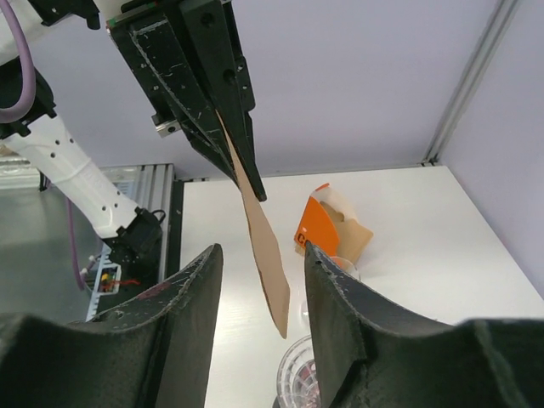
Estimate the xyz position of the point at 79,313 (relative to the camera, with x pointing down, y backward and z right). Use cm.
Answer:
(19.0, -59.0, -34.4)

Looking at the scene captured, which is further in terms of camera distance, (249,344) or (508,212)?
(508,212)

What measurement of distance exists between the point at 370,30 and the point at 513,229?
0.525 m

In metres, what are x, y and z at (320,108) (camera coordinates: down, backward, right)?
(-0.238, -0.806, 0.119)

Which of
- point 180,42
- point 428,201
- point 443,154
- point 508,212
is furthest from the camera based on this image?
point 443,154

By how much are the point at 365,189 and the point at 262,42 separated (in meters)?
0.418

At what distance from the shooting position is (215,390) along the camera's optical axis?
20.40 inches

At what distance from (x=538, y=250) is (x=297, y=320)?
506 mm

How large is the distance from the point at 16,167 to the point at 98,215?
1.679 ft

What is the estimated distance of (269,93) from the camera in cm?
76.7

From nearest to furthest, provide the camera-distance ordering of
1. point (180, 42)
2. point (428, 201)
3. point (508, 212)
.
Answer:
point (180, 42) < point (508, 212) < point (428, 201)

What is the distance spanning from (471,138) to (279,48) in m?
0.524

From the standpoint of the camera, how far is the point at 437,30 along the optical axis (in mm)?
703

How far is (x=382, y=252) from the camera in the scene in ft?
2.322

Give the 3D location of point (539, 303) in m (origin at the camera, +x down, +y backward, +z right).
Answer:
(0.189, -0.641, 0.520)

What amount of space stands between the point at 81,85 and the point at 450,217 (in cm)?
87.3

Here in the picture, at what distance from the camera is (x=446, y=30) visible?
2.317 feet

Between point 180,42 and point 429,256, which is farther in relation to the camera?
point 429,256

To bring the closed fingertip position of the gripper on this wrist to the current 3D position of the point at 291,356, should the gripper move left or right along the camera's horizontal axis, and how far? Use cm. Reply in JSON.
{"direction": "right", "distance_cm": 2.6}

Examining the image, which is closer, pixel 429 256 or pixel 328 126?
pixel 429 256

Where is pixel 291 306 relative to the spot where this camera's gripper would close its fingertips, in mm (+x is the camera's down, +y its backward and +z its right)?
(165, -470, 41)

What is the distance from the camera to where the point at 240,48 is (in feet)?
0.739

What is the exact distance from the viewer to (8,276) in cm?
62.9

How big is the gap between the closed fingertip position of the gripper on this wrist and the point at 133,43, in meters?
0.134

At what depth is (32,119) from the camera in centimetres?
41.9

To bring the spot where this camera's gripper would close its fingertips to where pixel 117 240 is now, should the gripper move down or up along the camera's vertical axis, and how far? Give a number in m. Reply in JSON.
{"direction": "down", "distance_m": 0.033}

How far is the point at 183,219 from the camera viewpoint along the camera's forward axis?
0.748 m
